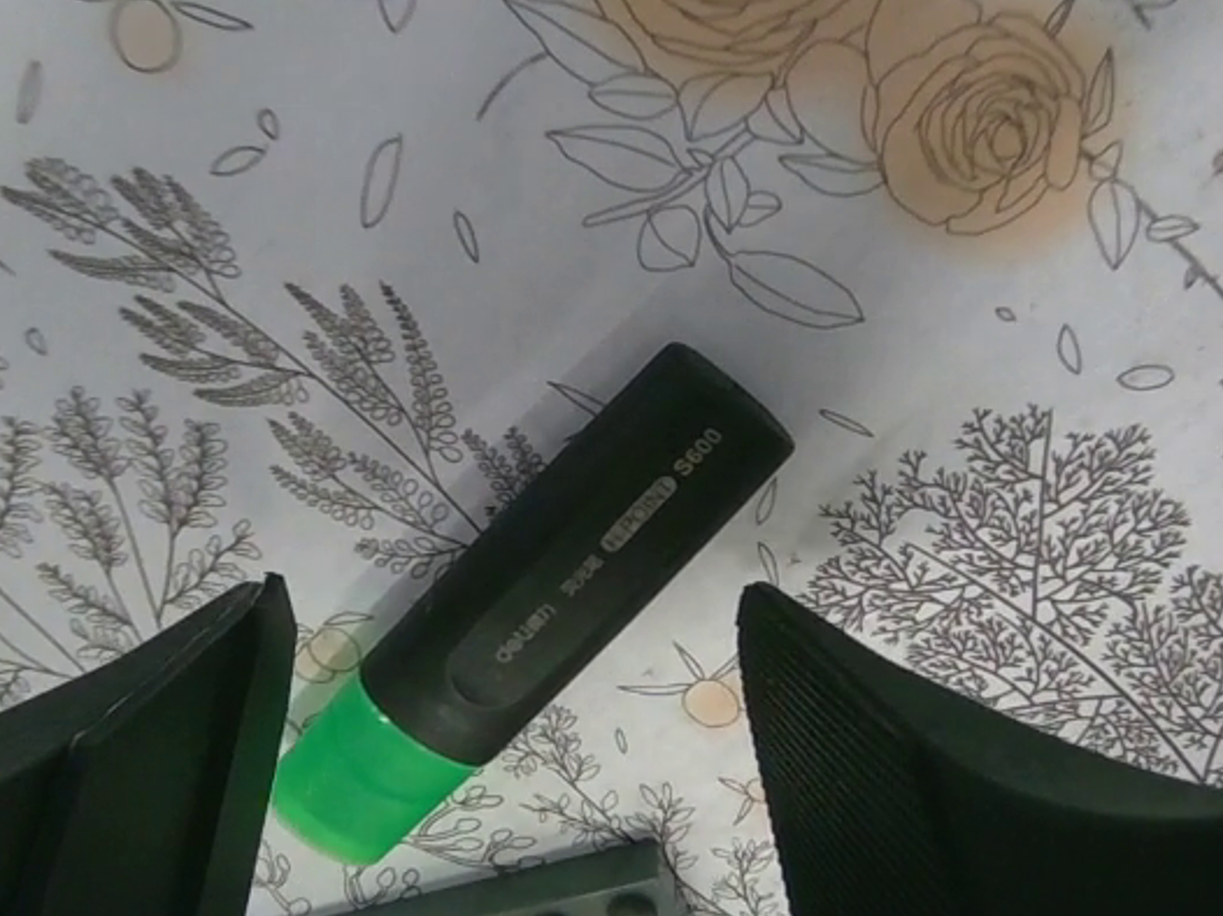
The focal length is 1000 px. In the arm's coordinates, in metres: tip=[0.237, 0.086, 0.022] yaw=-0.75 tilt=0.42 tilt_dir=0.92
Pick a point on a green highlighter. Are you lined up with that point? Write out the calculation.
Green highlighter: at (582, 549)
Where the gripper would land: (508, 592)
Offset right in the picture ~ 0.011 m
Offset up in the picture ~ 0.009 m
Picture right, in the arm's axes = (cos(yaw), sin(yaw)) = (cos(-0.75), sin(-0.75)) = (0.732, -0.682)
Picture up, in the arm's axes = (-sin(yaw), cos(yaw)) = (0.682, 0.732)
Move = offset right * picture right + offset up * picture up = 0.011 * (0.732, -0.682) + 0.009 * (0.682, 0.732) = (0.014, -0.001) m
New position = tip + move = (0.237, 0.086) + (0.014, -0.001) = (0.251, 0.085) m
Distance to move = sqrt(0.014**2 + (-0.001)**2) = 0.014 m
Lined up (within 0.02 m)? 0.014 < 0.02, so yes
